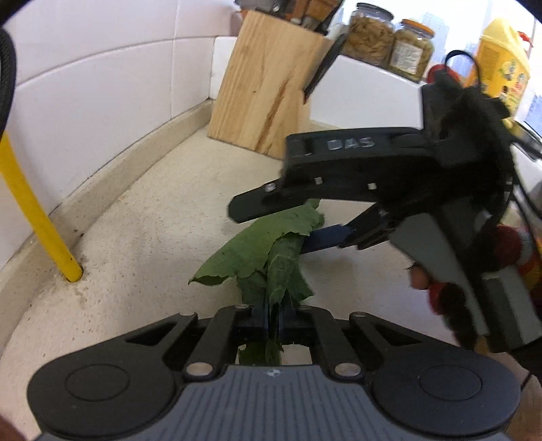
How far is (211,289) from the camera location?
20.9 cm

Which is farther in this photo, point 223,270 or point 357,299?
point 357,299

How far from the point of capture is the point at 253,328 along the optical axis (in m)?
0.094

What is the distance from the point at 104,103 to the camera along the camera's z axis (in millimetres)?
196

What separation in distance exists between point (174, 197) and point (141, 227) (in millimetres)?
57

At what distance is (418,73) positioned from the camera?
0.312 meters

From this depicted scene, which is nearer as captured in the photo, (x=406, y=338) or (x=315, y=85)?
(x=406, y=338)

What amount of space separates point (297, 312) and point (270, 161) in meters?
0.294

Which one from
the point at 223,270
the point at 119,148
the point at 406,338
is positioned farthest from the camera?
the point at 119,148

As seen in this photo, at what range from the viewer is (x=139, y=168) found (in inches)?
11.13

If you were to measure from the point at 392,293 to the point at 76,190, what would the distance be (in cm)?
34.4

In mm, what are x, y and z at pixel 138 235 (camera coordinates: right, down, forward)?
(-134, 0, 231)

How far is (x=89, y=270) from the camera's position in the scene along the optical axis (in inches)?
7.55

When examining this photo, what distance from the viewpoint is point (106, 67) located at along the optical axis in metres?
0.170

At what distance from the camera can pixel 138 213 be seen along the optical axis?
249 millimetres

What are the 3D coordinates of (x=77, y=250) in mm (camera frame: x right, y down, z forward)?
(-195, 15, 200)

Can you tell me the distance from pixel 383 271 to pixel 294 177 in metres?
0.179
